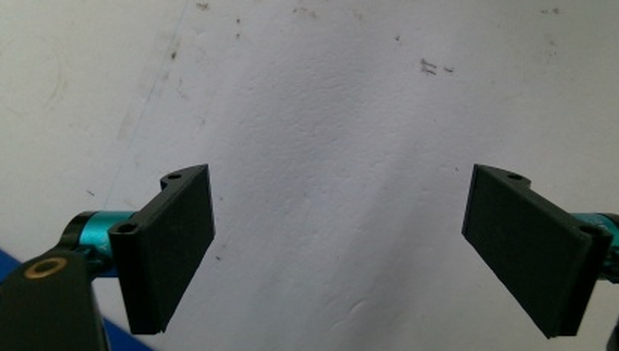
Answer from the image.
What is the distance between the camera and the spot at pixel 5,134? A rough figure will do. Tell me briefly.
From the viewpoint of this photo, the spot at pixel 5,134 is 0.20 m away.

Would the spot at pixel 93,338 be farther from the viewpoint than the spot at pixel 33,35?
No

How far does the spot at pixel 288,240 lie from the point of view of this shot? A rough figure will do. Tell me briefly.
The distance between the lens and the spot at pixel 288,240 is 0.17 m.

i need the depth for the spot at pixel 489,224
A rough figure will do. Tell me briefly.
The z-distance from the camera to the spot at pixel 489,224 is 0.09 m.

